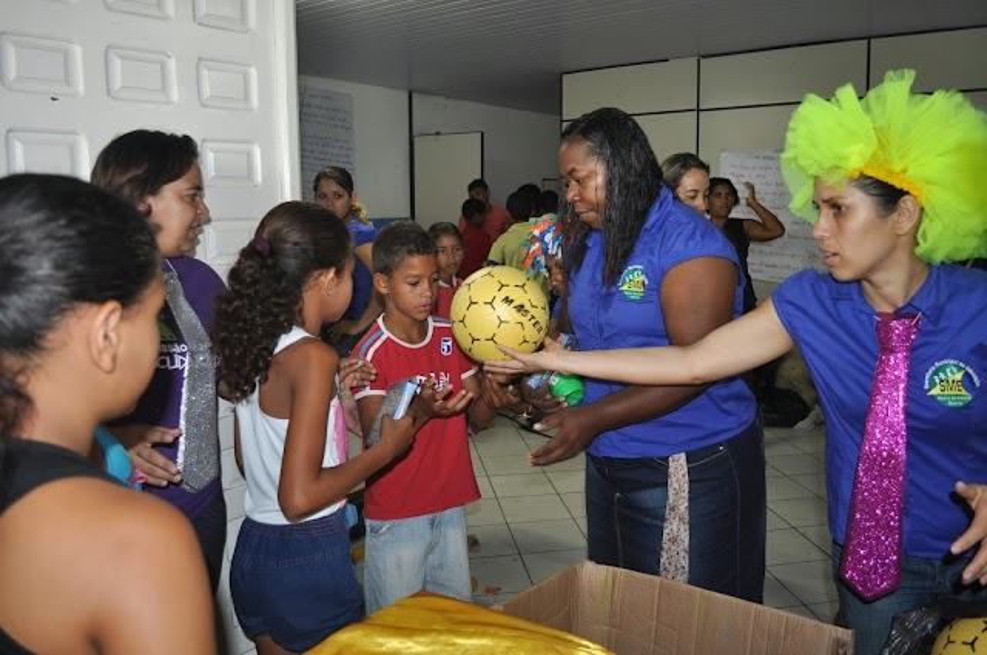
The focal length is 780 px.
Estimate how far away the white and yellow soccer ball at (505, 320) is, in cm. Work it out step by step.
Edge pixels: (449, 316), (549, 316)
Actual size ≈ 25.3 cm
Size in pixels = 549 - 449 = 100 px
Distance = focal length × actual size / size in pixels = 780 × 25.3 / 100 = 197.3 cm
